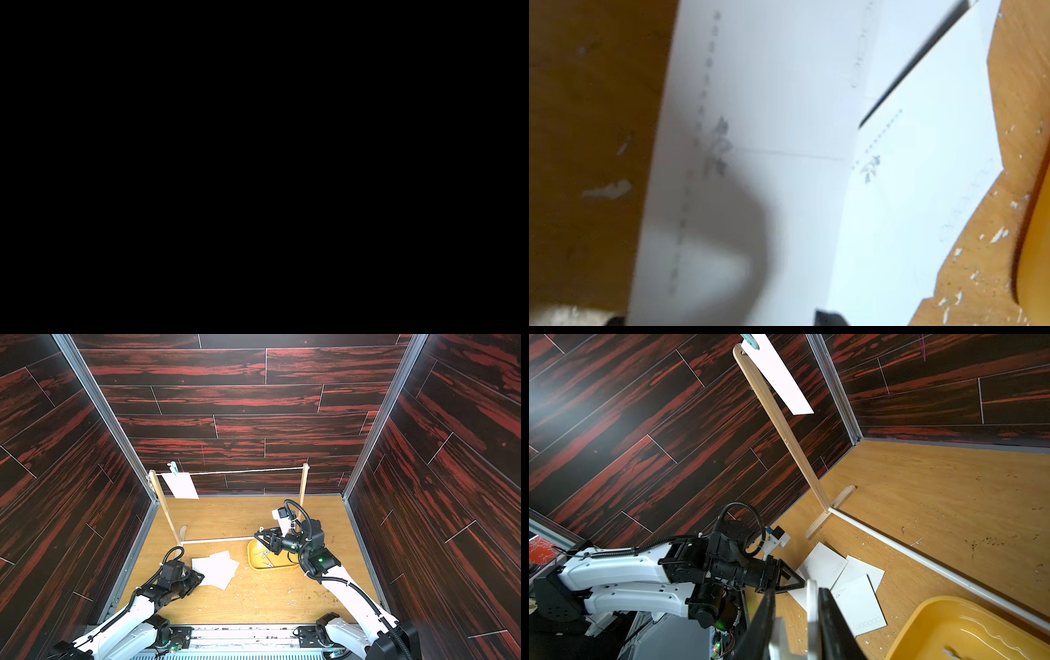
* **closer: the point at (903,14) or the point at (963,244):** the point at (903,14)
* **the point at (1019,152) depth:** 26.0 centimetres
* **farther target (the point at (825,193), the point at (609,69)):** the point at (825,193)
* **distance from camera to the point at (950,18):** 17.8 centimetres
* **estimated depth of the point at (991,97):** 21.6 centimetres
